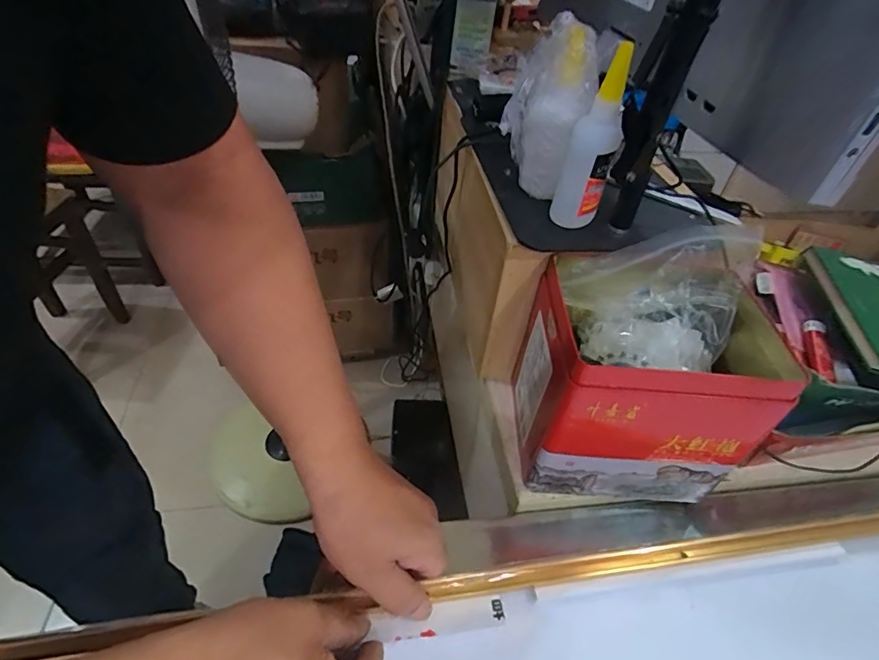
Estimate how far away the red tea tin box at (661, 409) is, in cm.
43.8
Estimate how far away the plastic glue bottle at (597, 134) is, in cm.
39.4
